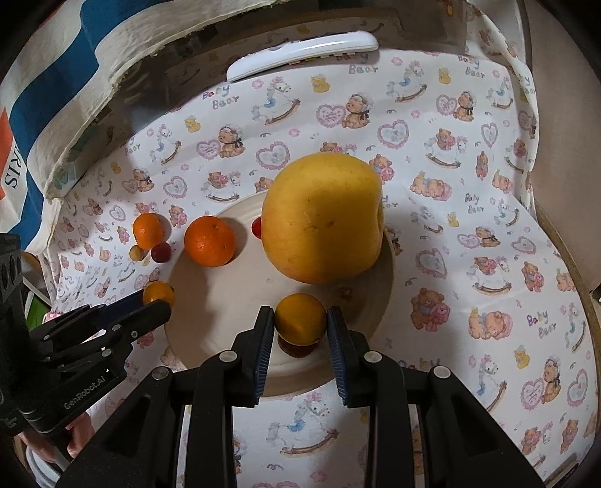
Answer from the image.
The plate at (210,330) lies at roughly 175 mm from the camera.
Of the surface at (112,233) and the surface at (363,91), the one sitting further away is the surface at (112,233).
Comparing how far the surface at (135,181) and the surface at (210,113) are from the camera, the nearer is the surface at (210,113).
The surface at (165,201) appears at a camera distance of 267 mm.
Measured point to point, the surface at (210,113) and the plate at (210,330) are 204 mm apart.
